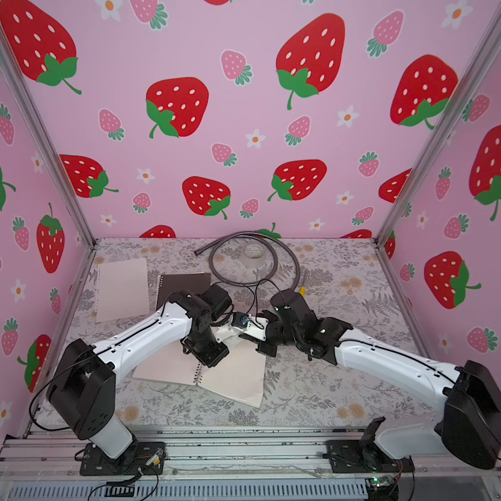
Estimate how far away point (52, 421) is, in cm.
81.2
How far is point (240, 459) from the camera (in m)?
0.766
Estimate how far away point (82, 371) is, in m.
0.484
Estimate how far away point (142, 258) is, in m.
1.184
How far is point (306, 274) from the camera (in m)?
1.131
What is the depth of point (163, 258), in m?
1.182
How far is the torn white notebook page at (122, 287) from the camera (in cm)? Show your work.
Physical size: about 18.0 cm
Edge pixels: (97, 288), (147, 286)
Apparent size = sqrt((147 - 97)^2 + (288 - 286)^2) = 50 px
Focal length: about 300 px
Depth = focal length * physical size / apparent size = 300 * 18.0 / 50 = 108.0 cm
